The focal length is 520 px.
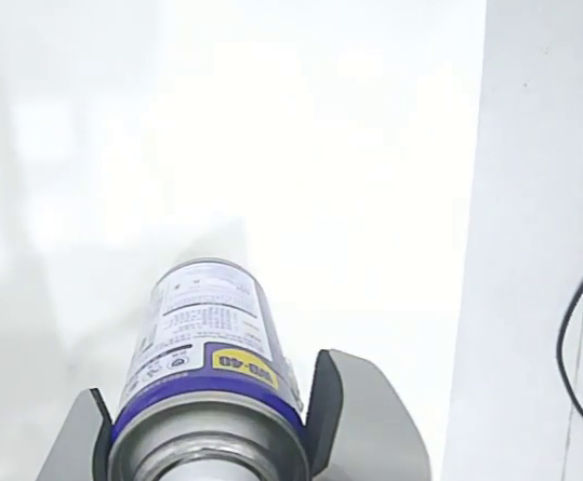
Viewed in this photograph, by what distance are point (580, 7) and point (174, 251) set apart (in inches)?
31.76

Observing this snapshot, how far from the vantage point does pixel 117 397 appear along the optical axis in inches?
8.29

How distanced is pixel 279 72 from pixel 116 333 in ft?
0.377

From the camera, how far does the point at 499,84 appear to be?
0.804 metres

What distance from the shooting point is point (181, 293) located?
5.92 inches

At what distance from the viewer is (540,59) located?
80.8cm

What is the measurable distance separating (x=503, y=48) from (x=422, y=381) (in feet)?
2.241

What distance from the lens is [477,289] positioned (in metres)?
0.848

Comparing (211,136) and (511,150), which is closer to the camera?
(211,136)

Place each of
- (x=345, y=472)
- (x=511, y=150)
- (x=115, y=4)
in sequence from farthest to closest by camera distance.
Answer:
(x=511, y=150), (x=115, y=4), (x=345, y=472)

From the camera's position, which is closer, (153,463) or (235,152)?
(153,463)

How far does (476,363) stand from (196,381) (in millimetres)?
853

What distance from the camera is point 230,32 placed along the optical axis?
0.192 metres

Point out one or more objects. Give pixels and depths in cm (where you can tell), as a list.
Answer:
- spray can (204, 362): 10.8 cm
- black cable (564, 326)

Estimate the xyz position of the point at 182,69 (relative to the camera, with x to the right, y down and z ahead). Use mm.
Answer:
(-37, -56, 191)

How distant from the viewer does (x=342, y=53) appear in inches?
7.86

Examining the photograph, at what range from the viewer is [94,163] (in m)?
0.192

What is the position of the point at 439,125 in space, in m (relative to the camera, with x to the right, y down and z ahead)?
(0.054, -0.040, 0.210)
